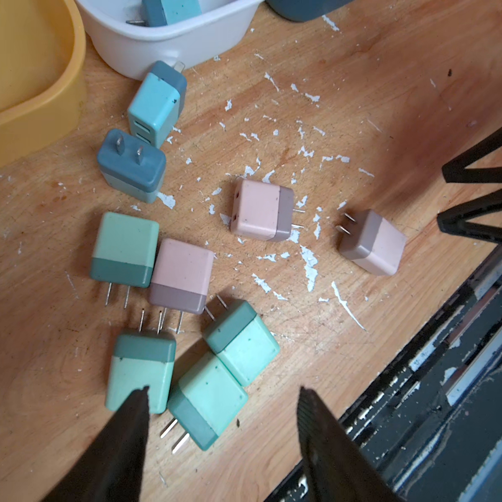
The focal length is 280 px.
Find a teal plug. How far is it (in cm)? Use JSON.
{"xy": [239, 337], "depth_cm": 20.4}
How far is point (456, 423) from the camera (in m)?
0.27
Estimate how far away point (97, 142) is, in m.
0.23
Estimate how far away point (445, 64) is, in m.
0.33
